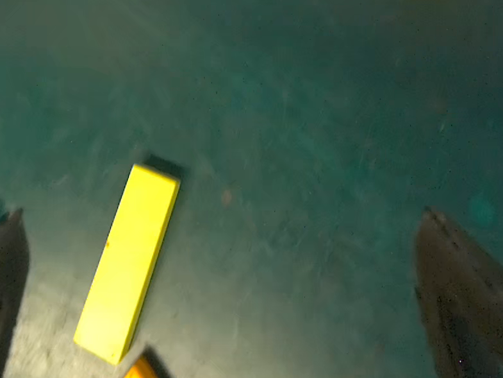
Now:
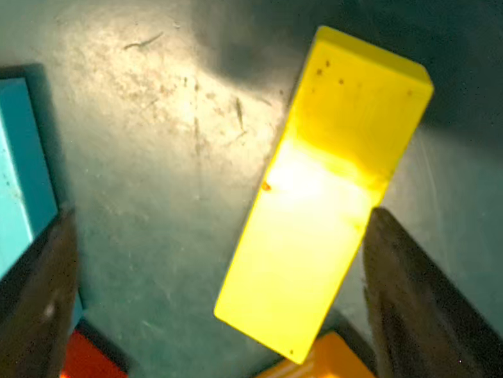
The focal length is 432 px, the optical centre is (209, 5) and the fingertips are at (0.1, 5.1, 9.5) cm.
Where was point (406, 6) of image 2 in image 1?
[170, 154]
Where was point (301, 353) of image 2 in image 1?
[117, 355]
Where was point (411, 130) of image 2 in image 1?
[165, 204]
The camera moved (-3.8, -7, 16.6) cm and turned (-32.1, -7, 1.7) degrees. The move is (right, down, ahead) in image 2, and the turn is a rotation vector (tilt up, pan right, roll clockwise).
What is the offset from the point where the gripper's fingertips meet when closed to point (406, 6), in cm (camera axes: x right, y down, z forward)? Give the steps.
Match in image 1: (170, 154)
Lens distortion: small
Corrected for the turn = (170, 154) rotated by (32.1, 7, -1.7) degrees = (225, -95)
Shift in x = 225 - 406 = -181 px
Pixels from centre = 225 - 209 = 16 px
Depth = (focal length * move right - pixels from centre * move ahead) / shift = (432 * (-3.8) - 16 * 16.6) / (-181) = (-1641.6 - 265.6) / (-181) = -1907.2 / (-181) = 10.5 cm
Right of the camera = (x - centre x) * depth / focal length = (406 - 209) * 10.5 / 432 = 4.8 cm
Down from the camera = (y - centre y) * depth / focal length = (6 - 5) * 10.5 / 432 = 0.0 cm
From the fingertips = (right, down, depth) - fingertips = (4.8, 0.0, 10.5) - (0.1, 5.1, 9.5) = (4.7, -5.1, 1.0) cm
Would the fingertips close on that exact spot? no
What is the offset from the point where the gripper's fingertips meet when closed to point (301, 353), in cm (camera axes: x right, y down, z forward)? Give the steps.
Match in image 1: (117, 355)
Lens distortion: small
Corrected for the turn = (117, 355) rotated by (32.1, 7, -1.7) degrees = (191, 56)
Shift in y = 56 - 353 = -297 px
Pixels from centre = 56 - 5 = 51 px
Depth = (focal length * move down - pixels from centre * move ahead) / shift = (432 * (-7) - 51 * 16.6) / (-297) = (-3024 - 846.6) / (-297) = -3870.6 / (-297) = 13.0 cm
Right of the camera: about 2.8 cm
Down from the camera: about 9.8 cm
From the fingertips = (right, down, depth) - fingertips = (2.8, 9.8, 13.0) - (0.1, 5.1, 9.5) = (2.7, 4.7, 3.5) cm
Would the fingertips close on that exact spot? no
